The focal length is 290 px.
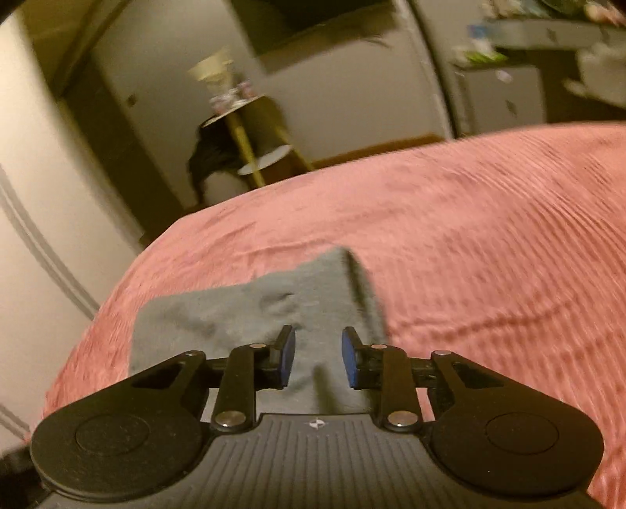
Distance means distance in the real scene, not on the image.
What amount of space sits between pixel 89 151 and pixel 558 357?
12.348ft

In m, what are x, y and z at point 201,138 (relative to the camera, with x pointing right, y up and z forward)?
(-0.840, 0.932, 1.855)

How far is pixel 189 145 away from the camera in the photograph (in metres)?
2.09

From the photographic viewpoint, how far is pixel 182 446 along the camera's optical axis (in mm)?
45

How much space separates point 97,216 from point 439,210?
163.3 centimetres

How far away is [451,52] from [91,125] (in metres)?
3.26

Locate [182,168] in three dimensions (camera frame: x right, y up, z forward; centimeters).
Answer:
(-118.3, 86.3, 226.7)

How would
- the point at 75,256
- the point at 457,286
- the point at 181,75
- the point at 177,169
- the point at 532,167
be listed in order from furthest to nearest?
the point at 177,169, the point at 181,75, the point at 75,256, the point at 532,167, the point at 457,286

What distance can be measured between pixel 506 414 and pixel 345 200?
0.45m

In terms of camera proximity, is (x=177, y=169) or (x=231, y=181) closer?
(x=231, y=181)

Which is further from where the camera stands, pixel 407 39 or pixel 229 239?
pixel 407 39

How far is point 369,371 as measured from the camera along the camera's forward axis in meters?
0.09

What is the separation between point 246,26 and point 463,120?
4.623ft

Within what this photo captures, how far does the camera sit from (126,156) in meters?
2.30

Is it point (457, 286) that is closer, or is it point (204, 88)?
point (457, 286)

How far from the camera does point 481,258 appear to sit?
272 millimetres

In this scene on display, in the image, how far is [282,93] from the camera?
5.490 ft

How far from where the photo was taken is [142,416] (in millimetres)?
51

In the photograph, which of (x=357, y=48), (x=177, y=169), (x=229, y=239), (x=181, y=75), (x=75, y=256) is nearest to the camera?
(x=229, y=239)

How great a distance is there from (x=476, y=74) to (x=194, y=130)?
6.523ft

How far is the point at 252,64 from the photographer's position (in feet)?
5.10

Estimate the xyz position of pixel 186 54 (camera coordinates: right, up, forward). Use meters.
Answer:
(-0.944, 1.529, 1.539)

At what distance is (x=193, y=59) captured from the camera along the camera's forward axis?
1566 mm
